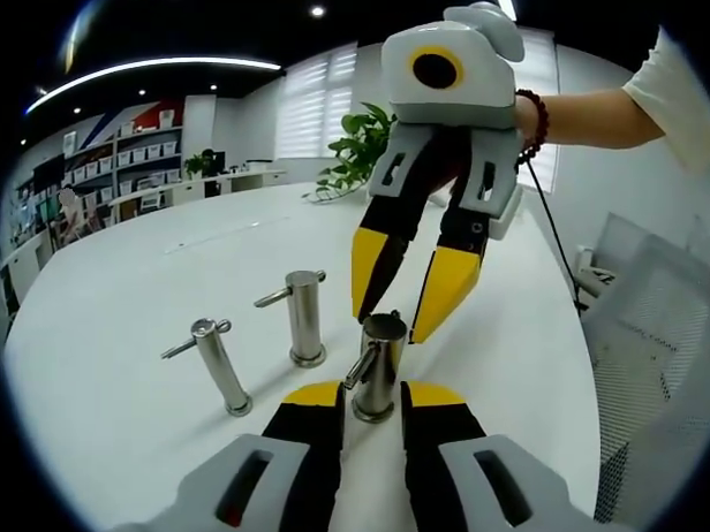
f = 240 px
Which is more close to camera, the spot at (459, 288) or the spot at (188, 316)? Return JSON.
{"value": "spot at (459, 288)"}
Does the camera see the spot at (208, 176) from a shorter distance than the spot at (390, 161)? Return JSON.
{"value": false}
What is the distance between the camera and the spot at (384, 458) in cm? No need to be exact. Return JSON.
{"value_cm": 10}
What depth does the camera see the spot at (213, 296) at in cm? No need to be exact. Return JSON.
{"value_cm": 23}
